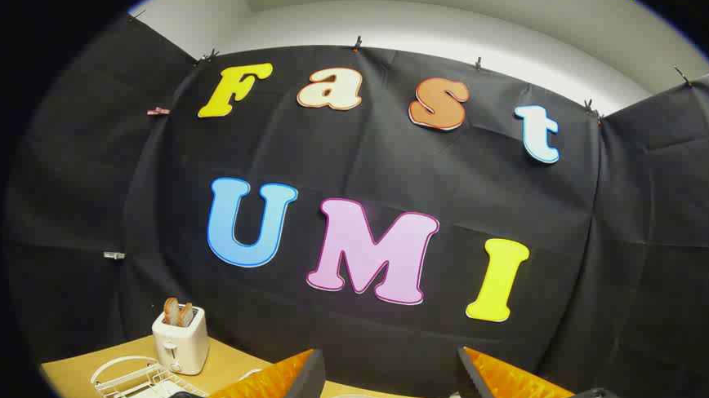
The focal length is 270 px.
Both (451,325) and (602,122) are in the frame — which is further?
(602,122)

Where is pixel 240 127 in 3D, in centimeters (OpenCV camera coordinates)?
(-42.3, -31.5, 89.8)

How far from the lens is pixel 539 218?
73.9 cm

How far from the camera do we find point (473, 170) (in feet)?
2.599

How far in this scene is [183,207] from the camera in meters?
0.859

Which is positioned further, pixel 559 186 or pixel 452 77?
pixel 452 77

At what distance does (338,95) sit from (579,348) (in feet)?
4.422

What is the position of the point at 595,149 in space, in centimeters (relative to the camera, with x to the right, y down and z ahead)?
(95.7, -30.1, 75.8)

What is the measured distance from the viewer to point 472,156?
80.2 centimetres

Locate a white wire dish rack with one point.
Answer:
[126,385]

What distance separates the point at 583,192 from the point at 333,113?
0.965 metres

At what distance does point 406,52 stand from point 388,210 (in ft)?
2.438

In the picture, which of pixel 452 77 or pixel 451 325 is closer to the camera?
pixel 451 325

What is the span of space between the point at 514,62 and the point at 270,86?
1.040m

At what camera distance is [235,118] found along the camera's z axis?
91.0cm

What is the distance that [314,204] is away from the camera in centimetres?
80.9

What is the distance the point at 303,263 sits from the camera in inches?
30.51

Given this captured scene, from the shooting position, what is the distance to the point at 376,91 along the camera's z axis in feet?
2.876

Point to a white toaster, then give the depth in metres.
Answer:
(180, 339), 0.468 metres
